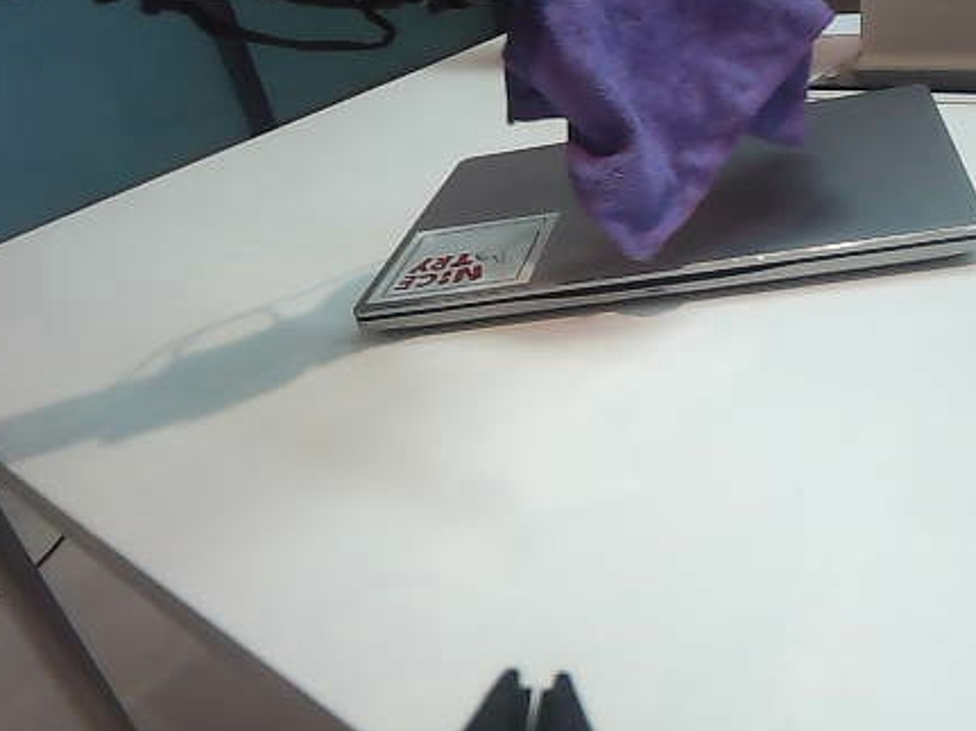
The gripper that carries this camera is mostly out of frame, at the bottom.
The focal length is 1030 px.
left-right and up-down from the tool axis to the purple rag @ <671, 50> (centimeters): right 2; down 7
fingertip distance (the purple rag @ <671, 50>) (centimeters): 44
